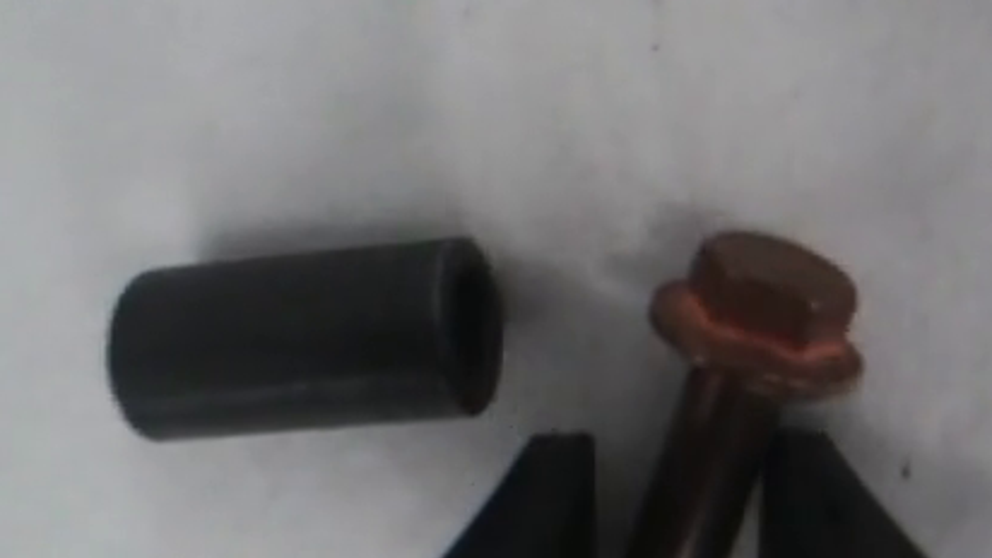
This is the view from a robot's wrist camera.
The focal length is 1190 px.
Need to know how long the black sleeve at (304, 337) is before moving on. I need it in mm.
36 millimetres
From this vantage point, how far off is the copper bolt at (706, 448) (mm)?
105 millimetres
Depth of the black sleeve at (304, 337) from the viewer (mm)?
107 millimetres
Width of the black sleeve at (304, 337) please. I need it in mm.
17 millimetres
